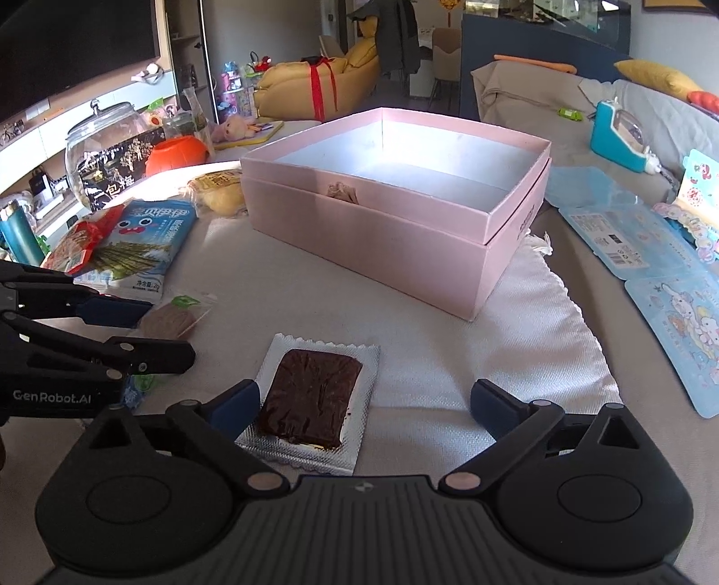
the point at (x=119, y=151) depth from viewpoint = 56.1 cm
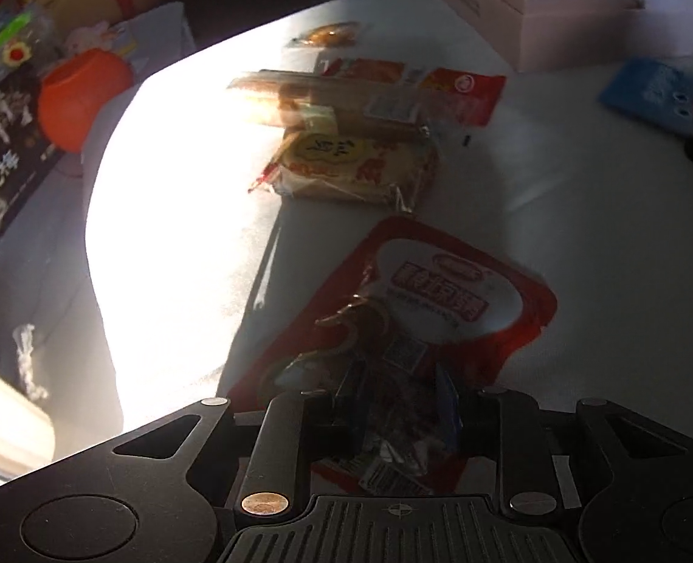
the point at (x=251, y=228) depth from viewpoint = 25.2 cm
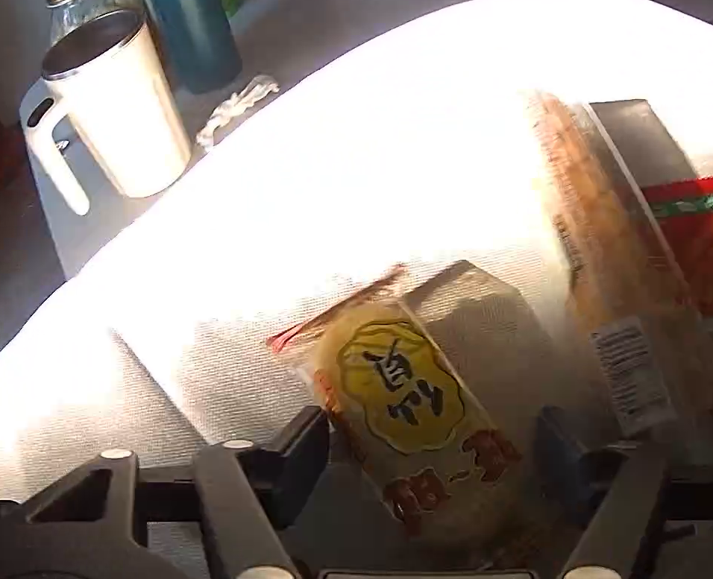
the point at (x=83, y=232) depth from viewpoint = 42.9 cm
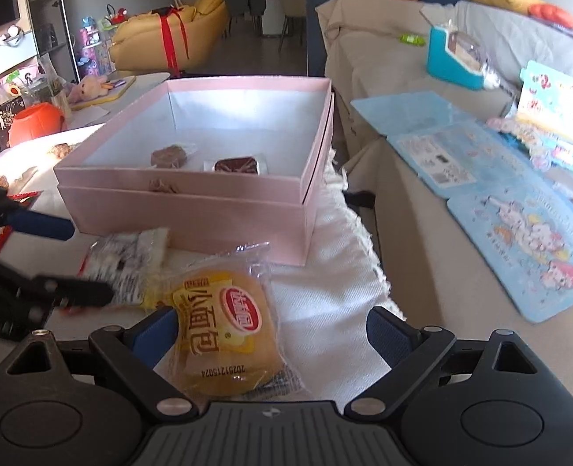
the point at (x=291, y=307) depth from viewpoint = 19.1 cm
